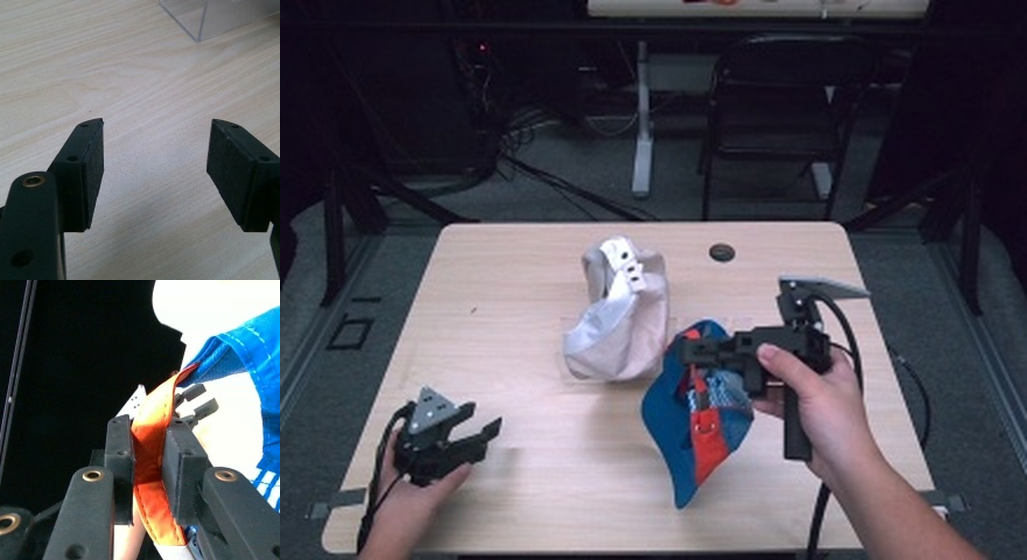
I'm trying to figure out if the spot at pixel column 23, row 369 or the spot at pixel column 55, row 469 is closer to the camera. Which?
=> The spot at pixel column 23, row 369.
Let me know whether the spot at pixel column 30, row 426 is farther from the camera than 90 centimetres. Reply YES or NO.
=> YES
What depth does the camera see the spot at pixel column 254, row 440 at (centimeters)? A rough figure will do.
=> It's 38 centimetres away.
Estimate how far from the lens the spot at pixel column 48, row 464 is. I need it in centimeters. A rough figure will do.
=> It's 127 centimetres away.
